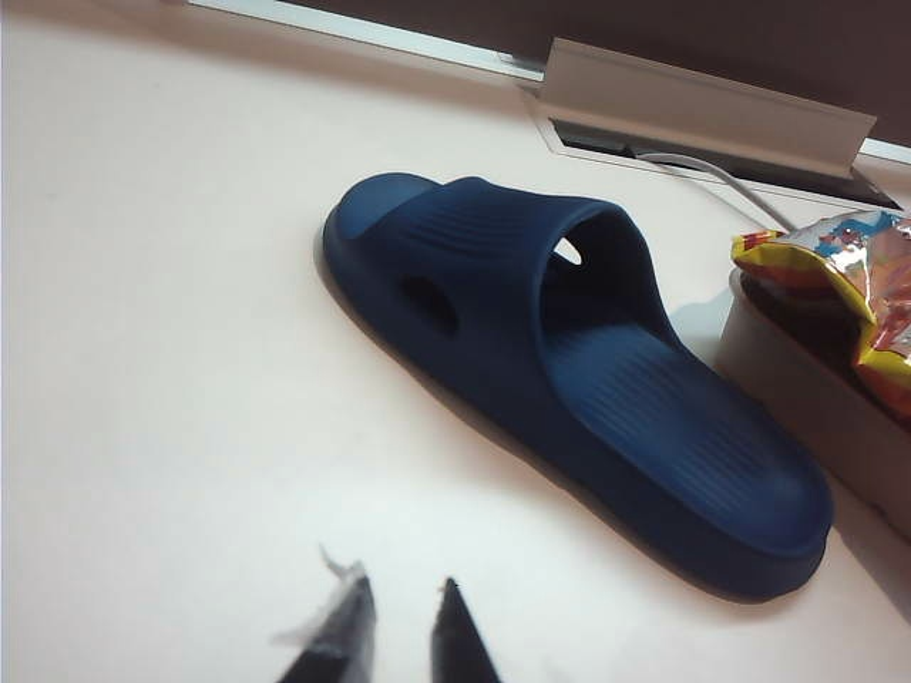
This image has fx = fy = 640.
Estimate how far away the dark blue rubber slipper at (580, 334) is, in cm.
29.8
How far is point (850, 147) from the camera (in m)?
0.688
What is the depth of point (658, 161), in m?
0.568
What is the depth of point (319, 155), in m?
0.417
